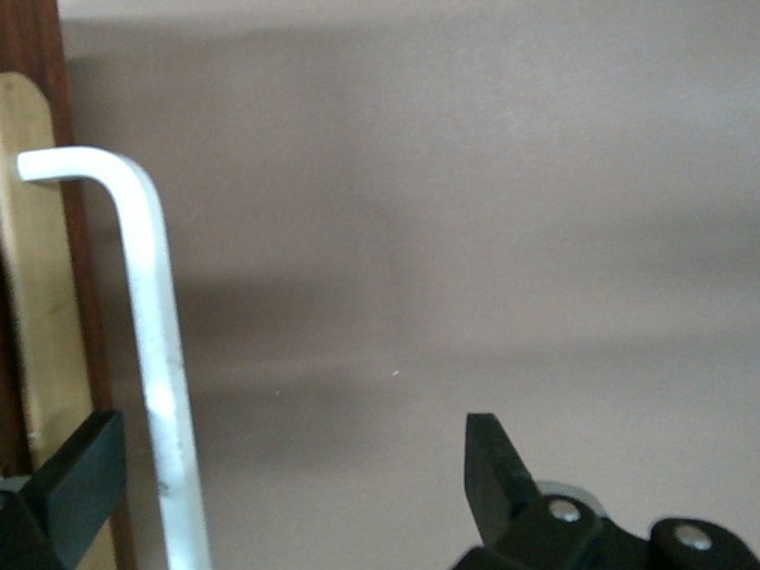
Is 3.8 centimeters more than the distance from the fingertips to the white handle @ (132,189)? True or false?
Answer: False
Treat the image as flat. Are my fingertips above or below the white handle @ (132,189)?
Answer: Below
